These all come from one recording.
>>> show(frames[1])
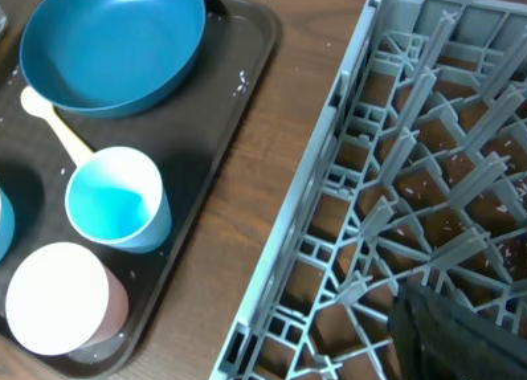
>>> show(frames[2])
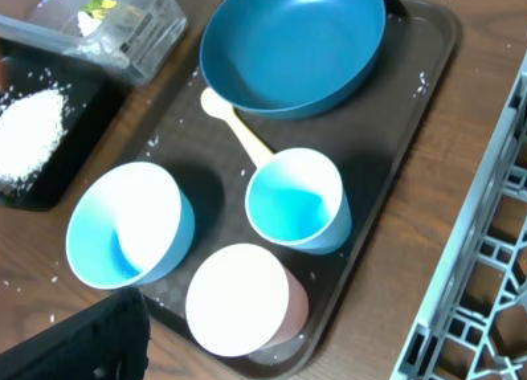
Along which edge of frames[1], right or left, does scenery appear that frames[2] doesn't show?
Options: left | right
right
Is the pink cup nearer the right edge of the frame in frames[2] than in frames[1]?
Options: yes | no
yes
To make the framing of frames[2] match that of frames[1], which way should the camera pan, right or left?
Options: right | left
right
